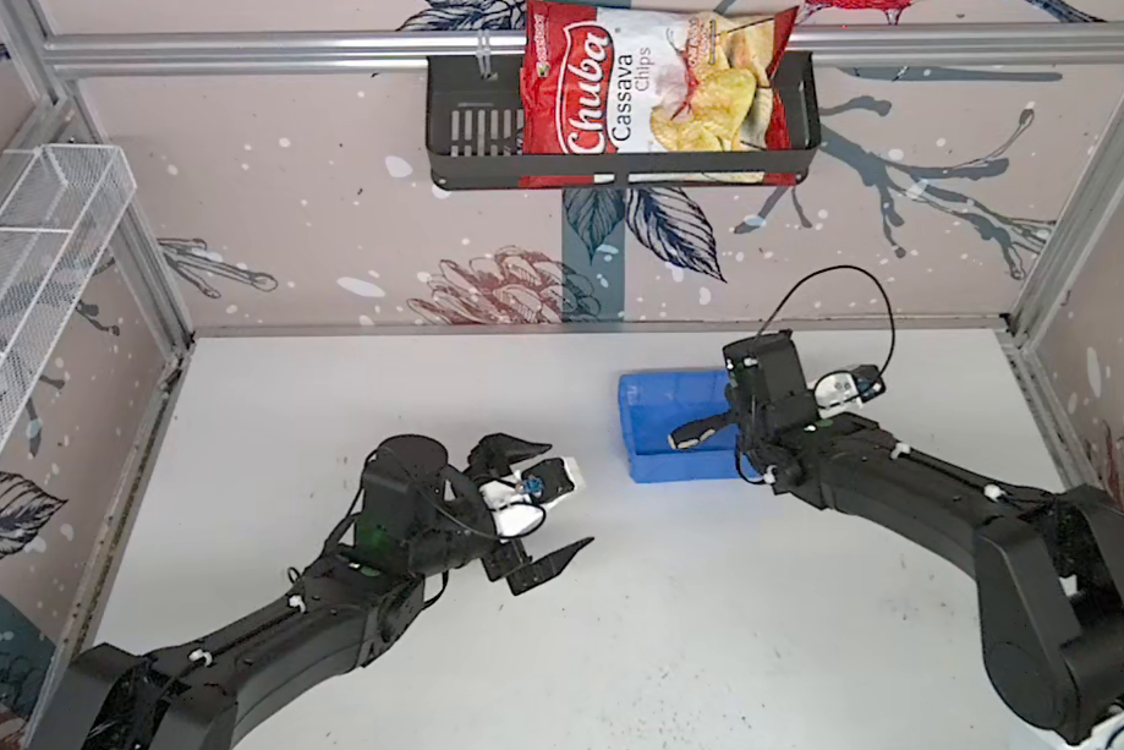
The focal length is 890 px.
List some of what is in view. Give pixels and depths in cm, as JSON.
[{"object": "red cassava chips bag", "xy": [601, 78], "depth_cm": 89.1}]
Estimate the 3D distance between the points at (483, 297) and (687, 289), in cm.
28.4
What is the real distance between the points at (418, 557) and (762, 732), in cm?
40.8
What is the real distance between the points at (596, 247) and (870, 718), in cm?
65.8
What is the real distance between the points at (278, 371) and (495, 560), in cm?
56.4
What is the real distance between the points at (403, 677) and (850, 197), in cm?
79.1
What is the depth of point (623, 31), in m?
0.87
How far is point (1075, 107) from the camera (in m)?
1.03
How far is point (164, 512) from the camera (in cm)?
107.3
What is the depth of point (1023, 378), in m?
1.21
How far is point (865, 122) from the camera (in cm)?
104.3
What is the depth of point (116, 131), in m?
1.04
